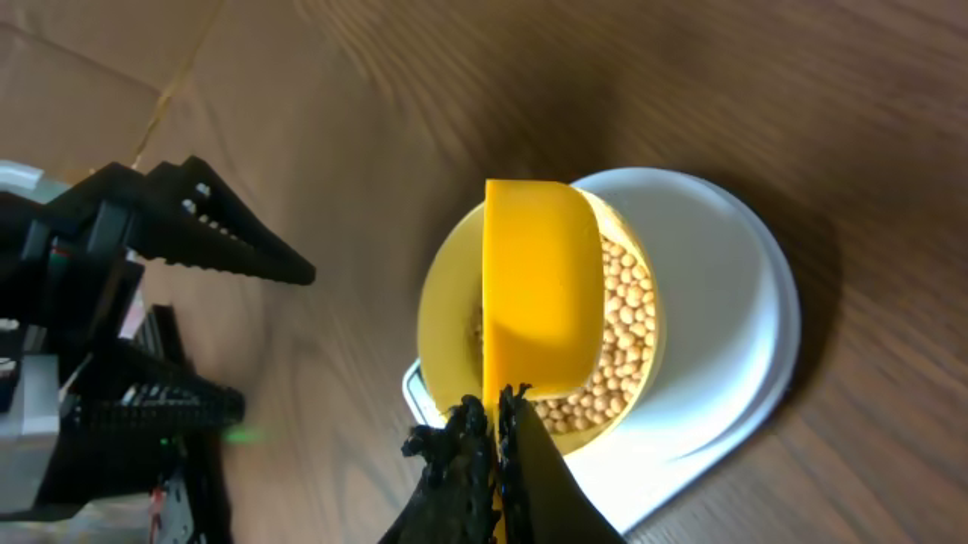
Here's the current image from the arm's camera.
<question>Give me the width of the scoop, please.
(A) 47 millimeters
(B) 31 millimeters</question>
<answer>(B)</answer>
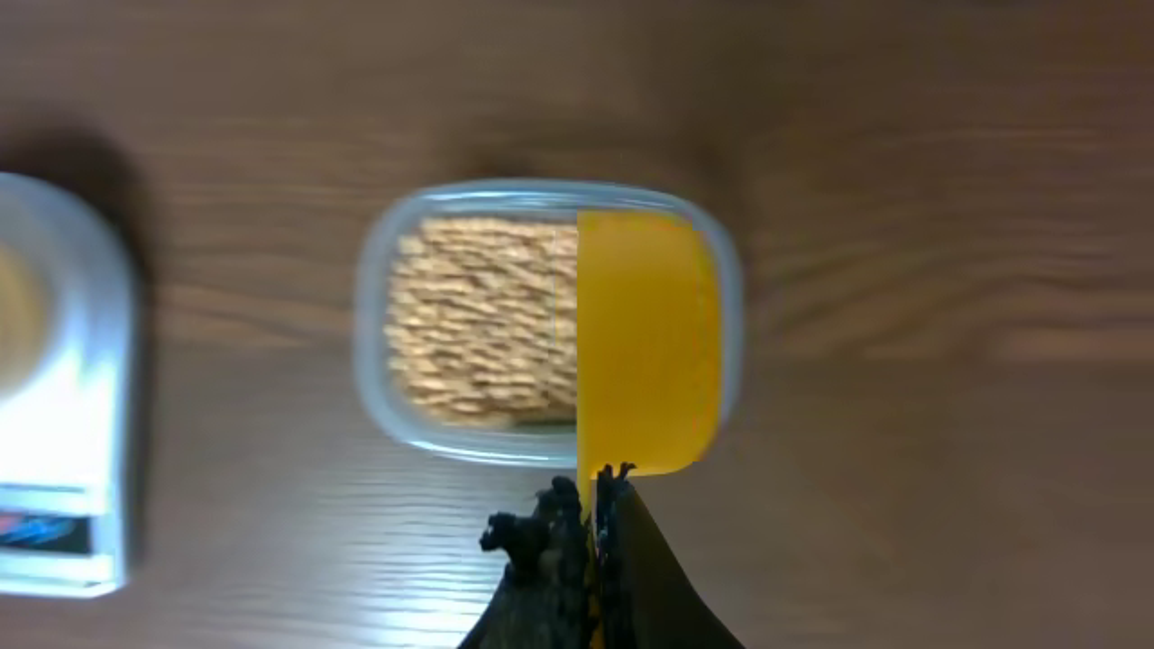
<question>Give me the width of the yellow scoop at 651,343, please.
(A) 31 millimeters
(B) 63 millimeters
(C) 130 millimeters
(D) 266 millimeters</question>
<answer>(A)</answer>
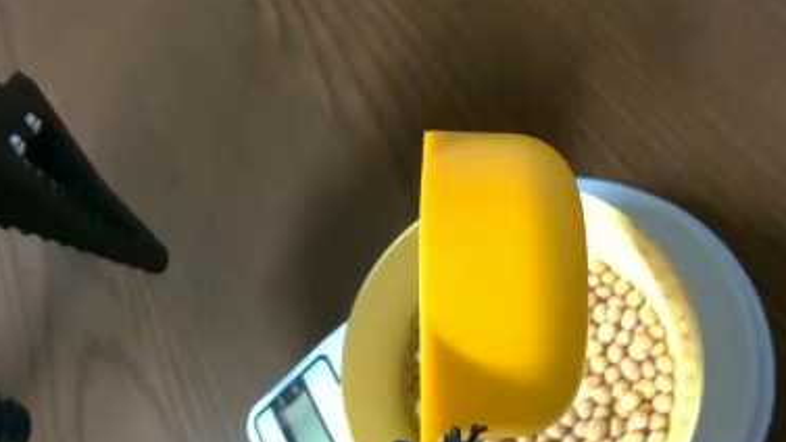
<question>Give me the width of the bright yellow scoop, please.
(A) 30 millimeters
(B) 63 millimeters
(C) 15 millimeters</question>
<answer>(A)</answer>
